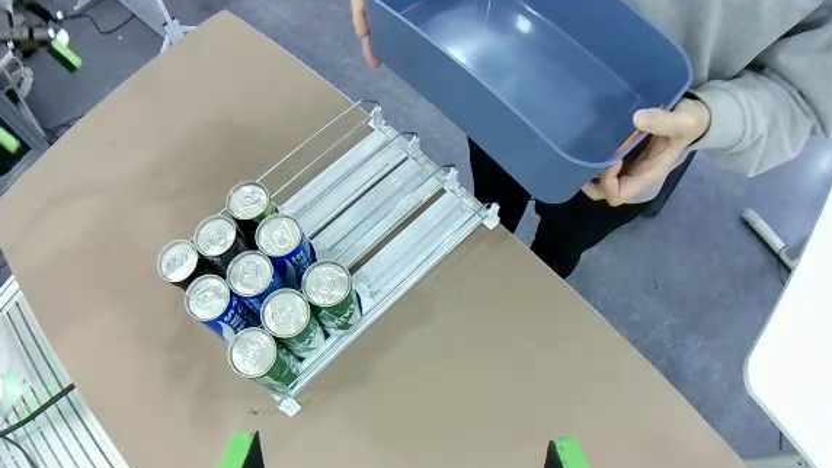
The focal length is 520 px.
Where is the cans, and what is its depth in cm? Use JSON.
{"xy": [258, 297], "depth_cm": 54.1}
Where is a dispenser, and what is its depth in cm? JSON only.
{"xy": [383, 195], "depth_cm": 71.4}
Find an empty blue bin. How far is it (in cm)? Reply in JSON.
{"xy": [527, 50], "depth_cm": 50.7}
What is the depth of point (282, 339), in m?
0.531
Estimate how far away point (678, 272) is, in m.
1.621
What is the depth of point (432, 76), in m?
0.450
